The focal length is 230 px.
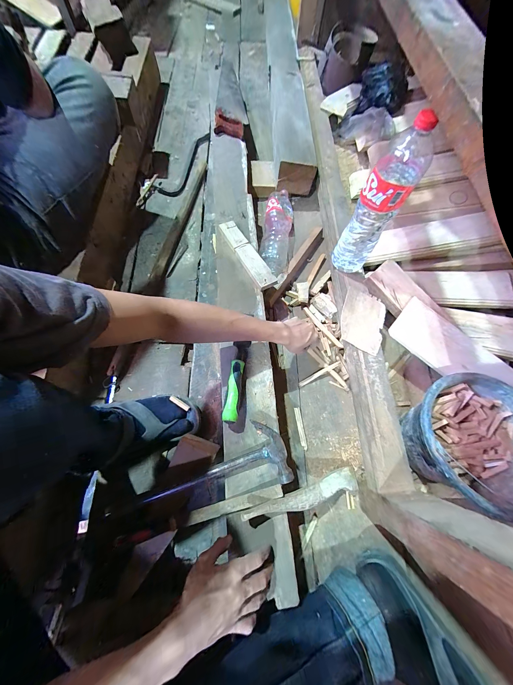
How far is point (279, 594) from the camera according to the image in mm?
382

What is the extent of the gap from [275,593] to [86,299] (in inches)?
21.05

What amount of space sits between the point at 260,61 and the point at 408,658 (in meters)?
2.003

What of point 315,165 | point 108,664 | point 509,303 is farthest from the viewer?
point 315,165

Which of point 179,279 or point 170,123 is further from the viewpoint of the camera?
point 170,123

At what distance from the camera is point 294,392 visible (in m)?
0.591

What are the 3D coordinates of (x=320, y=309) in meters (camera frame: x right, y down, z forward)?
(0.181, -0.094, 0.639)

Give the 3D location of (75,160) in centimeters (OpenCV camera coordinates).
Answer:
(-36.9, -36.9, 45.9)

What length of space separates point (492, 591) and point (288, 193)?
0.937 metres

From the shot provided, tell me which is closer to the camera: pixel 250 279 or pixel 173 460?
pixel 173 460

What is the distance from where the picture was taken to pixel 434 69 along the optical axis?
28.8cm

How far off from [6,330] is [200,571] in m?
0.377

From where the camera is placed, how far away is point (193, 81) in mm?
987

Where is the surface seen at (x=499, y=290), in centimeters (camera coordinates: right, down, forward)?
(64.3, -13.7, 59.8)

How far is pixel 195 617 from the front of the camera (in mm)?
277

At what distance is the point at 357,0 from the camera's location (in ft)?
2.987

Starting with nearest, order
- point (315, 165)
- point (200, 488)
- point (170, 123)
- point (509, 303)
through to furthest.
point (200, 488) → point (509, 303) → point (315, 165) → point (170, 123)

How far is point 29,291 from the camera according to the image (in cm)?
19.8

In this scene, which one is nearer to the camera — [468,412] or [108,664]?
[108,664]

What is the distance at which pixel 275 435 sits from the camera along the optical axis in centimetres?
44.5

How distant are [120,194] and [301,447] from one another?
927 mm

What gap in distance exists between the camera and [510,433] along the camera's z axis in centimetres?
45.8

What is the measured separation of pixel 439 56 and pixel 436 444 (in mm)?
549
